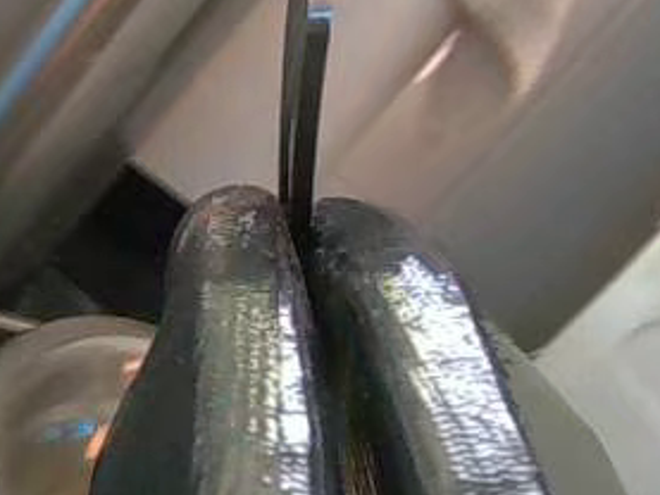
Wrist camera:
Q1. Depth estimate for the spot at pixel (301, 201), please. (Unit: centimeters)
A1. 9.1 cm

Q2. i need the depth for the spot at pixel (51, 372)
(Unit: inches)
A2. 7.7 in

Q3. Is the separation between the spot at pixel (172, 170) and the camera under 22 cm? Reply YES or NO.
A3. NO

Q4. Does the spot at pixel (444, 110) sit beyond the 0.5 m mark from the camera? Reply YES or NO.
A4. NO

